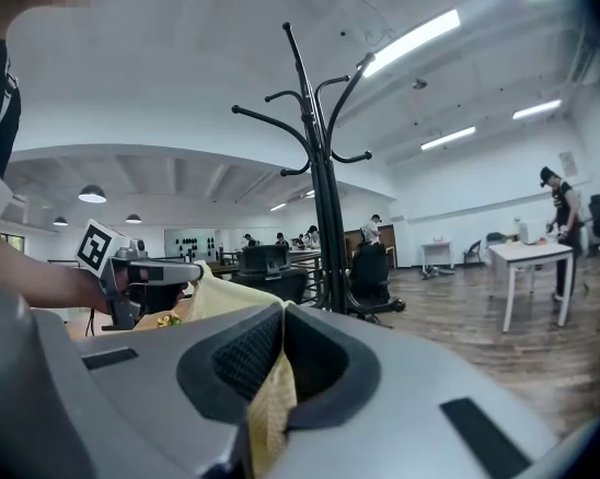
Is pixel column 199, row 121 nearer to the camera than pixel column 234, row 235, or the other way round? Answer: Pixel column 199, row 121
Guess how far pixel column 275, row 89 is from the lens. Answer: 1.96 metres
Pixel column 390, row 229 or pixel column 228, row 130: which one is farther away from the camera? Answer: Pixel column 390, row 229
Estimate the true distance between pixel column 390, row 229 and pixel column 168, row 207. Answer: 7.32 metres
